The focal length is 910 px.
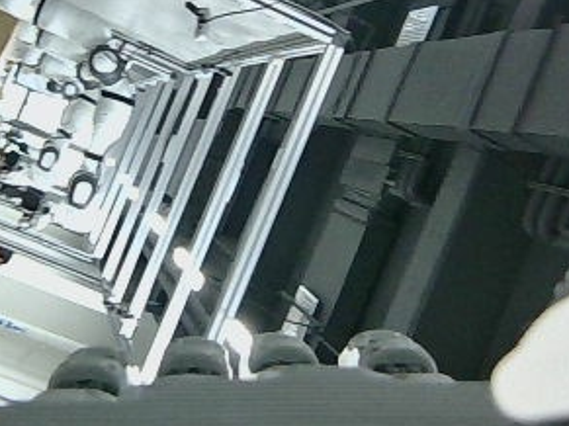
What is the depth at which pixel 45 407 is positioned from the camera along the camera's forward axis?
0.106 meters

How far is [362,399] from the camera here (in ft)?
0.372

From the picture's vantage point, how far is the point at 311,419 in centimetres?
10.9

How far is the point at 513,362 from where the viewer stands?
111 millimetres

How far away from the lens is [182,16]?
109.92 inches

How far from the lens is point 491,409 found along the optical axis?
0.114 metres

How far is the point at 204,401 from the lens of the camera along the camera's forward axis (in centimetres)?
11.1
